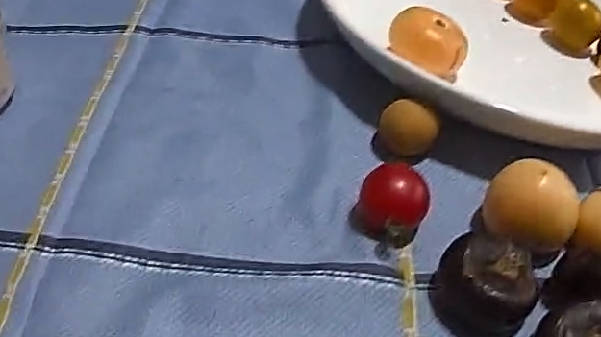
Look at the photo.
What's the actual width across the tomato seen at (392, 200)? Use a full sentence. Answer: The width across the tomato seen at (392, 200) works out to 1.1 inches.
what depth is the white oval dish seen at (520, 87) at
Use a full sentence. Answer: The z-distance from the camera to the white oval dish seen at (520, 87) is 13.2 inches.
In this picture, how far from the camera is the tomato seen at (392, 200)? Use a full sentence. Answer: The camera is separated from the tomato seen at (392, 200) by 9.3 inches.
